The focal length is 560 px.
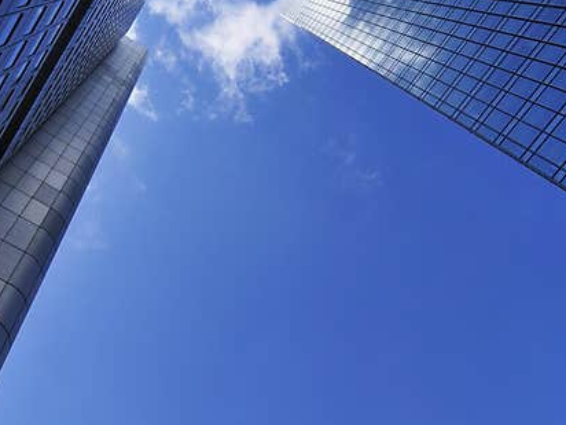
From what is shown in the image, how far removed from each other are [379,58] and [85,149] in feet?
117

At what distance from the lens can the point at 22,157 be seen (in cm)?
3215

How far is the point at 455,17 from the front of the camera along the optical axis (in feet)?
172

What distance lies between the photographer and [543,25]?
4103cm

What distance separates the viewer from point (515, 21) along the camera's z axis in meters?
44.1

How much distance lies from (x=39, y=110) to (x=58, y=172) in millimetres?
4013

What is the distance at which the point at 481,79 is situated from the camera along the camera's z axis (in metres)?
44.0

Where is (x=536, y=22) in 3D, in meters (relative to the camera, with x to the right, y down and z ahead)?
(17.99, -13.77, 41.85)

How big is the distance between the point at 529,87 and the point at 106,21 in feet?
106

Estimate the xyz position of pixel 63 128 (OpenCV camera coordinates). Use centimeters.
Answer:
(-1617, -620, 3981)

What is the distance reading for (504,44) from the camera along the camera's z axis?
143ft

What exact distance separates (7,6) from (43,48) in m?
9.24

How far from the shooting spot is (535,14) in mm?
42584

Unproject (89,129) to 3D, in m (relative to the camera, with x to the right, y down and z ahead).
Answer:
(-15.04, -6.43, 42.16)

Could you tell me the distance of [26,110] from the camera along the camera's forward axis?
28652 mm

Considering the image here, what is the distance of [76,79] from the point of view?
46.4m

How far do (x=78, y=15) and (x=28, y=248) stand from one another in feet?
43.3
